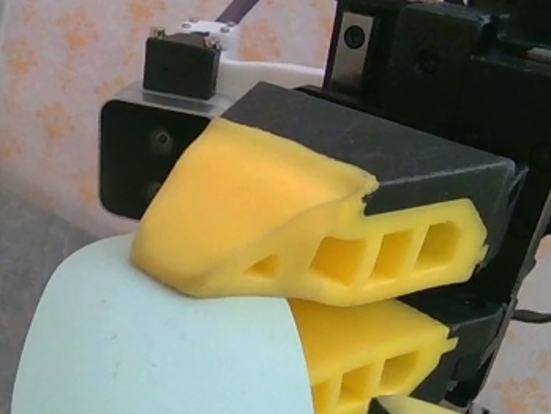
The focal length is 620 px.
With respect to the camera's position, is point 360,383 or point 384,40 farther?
point 384,40

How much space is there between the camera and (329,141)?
11.6 centimetres

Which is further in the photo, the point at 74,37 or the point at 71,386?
the point at 74,37

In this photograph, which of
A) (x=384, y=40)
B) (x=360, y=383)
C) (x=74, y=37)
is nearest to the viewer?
(x=360, y=383)

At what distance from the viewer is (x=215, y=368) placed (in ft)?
0.270

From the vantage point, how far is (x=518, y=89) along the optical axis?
13.6 cm

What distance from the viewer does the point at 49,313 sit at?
0.085 m

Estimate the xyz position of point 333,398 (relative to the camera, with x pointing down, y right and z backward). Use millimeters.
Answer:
(37, 11, -124)

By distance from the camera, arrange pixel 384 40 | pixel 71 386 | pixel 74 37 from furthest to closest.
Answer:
1. pixel 74 37
2. pixel 384 40
3. pixel 71 386

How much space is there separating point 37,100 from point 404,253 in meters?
0.745

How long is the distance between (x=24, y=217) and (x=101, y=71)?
0.201 m

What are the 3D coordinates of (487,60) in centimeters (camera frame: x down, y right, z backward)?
(-3.1, 4.4, -13.9)

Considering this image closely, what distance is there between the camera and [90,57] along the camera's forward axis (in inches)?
28.70

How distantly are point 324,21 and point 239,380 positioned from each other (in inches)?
24.24

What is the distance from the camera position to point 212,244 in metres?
0.094

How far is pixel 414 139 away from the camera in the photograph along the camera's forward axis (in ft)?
0.405

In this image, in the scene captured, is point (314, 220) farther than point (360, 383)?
No

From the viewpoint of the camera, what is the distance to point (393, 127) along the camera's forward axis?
12.9cm

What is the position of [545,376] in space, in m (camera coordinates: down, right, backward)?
(0.184, 0.290, -0.722)

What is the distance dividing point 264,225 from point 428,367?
0.064 meters

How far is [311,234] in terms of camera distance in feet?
0.325

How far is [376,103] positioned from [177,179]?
76 mm

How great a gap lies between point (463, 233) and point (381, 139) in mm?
23
